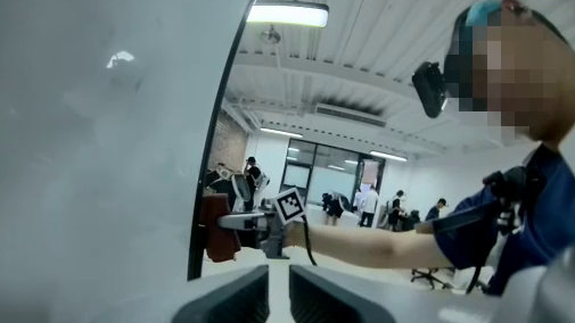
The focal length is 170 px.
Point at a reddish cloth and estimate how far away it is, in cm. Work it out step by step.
Location: (222, 241)
Opposite edges: (210, 194), (226, 260)
Apparent size = sqrt((226 - 210)**2 + (260 - 194)**2) = 68 px
True size ~ 15.1 cm
Depth = focal length * true size / apparent size = 170 * 15.1 / 68 = 37.8 cm
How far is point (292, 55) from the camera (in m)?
2.089
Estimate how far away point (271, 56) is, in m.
2.169
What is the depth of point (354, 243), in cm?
37.9
